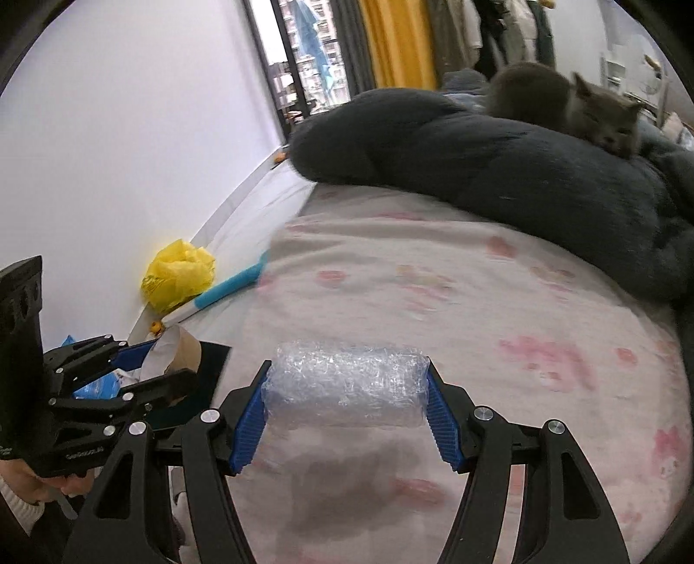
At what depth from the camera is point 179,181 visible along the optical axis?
103.9cm

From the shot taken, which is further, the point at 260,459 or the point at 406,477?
the point at 260,459

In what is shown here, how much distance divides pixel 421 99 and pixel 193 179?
1.295m

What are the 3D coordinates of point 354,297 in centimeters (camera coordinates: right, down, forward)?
(0.7, 0.4, 21.4)

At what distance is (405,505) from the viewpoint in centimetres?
10.2

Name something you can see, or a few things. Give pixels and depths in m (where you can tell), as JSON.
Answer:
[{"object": "bedsheet", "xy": [477, 313], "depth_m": 0.186}, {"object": "cardboard ring", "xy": [184, 352]}, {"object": "grey cat", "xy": [577, 106]}, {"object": "yellow plastic bag", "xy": [180, 271], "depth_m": 0.876}]

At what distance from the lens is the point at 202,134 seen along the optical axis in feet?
3.732

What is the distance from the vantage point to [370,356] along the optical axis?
0.349ft

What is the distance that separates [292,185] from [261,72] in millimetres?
1235

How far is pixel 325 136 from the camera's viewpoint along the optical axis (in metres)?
0.304

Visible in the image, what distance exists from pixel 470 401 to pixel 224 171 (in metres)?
1.704

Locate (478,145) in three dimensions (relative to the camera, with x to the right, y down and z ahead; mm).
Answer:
(148, -165, 238)

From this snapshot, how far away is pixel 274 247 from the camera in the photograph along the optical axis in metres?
0.304

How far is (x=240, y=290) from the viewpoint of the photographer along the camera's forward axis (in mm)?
952

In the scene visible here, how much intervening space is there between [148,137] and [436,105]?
1.222 m

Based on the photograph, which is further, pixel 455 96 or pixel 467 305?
pixel 455 96

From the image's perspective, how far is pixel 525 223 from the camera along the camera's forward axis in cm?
23.3

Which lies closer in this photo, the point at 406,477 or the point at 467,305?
the point at 406,477
